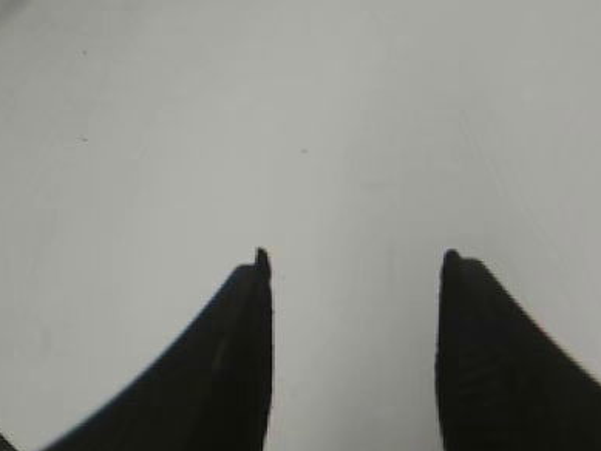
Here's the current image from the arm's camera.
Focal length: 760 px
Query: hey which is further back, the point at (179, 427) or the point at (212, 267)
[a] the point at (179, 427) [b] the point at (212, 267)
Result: b
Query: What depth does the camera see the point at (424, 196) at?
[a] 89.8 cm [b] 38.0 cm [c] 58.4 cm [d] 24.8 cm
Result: b
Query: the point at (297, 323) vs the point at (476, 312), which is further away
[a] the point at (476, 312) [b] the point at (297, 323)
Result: b
